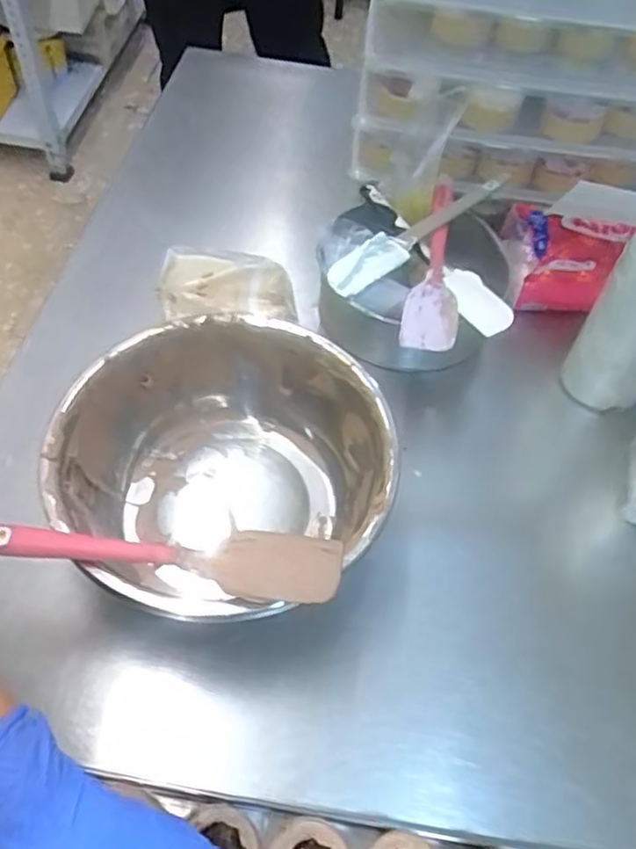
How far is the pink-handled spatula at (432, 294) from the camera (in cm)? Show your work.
Edge pixels: (449, 184), (425, 351)
Actual size: about 17.7 cm
Apparent size = sqrt((449 - 425)^2 + (351 - 184)^2) = 169 px
Focal length: about 670 px
Depth = focal length * actual size / apparent size = 670 * 17.7 / 169 = 70.2 cm
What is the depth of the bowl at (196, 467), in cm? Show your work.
Edge pixels: (38, 467), (399, 467)
Actual size: about 30.9 cm
Apparent size = 399 - 38 = 361 px
Depth = focal length * actual size / apparent size = 670 * 30.9 / 361 = 57.3 cm
